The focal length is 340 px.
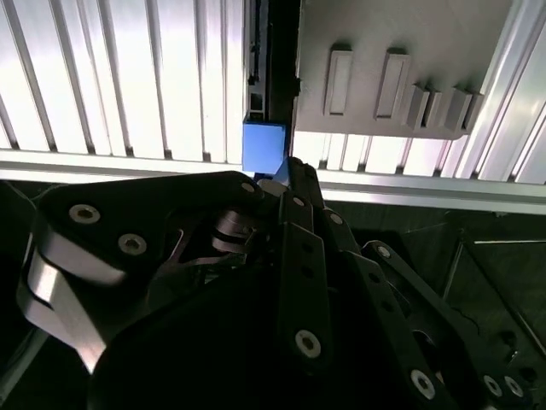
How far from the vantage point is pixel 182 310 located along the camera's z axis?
0.069 m

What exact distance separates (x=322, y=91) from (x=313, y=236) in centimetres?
22.7

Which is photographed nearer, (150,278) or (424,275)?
(150,278)

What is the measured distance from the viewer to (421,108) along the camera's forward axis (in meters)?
0.283

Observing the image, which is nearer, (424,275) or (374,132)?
(374,132)

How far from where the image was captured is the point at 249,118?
0.535 ft

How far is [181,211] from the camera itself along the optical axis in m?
0.093

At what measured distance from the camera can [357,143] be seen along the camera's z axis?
33.3 cm

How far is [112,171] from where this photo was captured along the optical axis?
35.9 cm

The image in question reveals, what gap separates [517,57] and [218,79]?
259 millimetres

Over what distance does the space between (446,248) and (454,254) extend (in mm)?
130

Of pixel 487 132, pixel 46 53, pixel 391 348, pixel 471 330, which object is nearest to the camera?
pixel 391 348

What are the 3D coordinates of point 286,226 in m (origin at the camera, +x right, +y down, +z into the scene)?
(0.004, 0.007, 0.097)

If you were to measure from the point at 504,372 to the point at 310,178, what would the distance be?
0.093 meters

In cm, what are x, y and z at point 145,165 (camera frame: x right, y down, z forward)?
(-13.3, -4.0, 35.4)

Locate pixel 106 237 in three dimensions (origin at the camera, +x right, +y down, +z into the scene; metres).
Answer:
(-0.036, 0.007, 0.073)

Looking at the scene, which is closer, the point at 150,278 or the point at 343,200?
the point at 150,278

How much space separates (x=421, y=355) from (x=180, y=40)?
298mm

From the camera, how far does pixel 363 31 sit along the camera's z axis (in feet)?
0.887

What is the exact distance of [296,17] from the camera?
0.462 feet

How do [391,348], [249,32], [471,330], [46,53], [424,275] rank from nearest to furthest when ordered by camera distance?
1. [391,348]
2. [471,330]
3. [249,32]
4. [46,53]
5. [424,275]

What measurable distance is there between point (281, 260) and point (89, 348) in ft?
0.151

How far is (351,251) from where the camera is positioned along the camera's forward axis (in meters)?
0.109
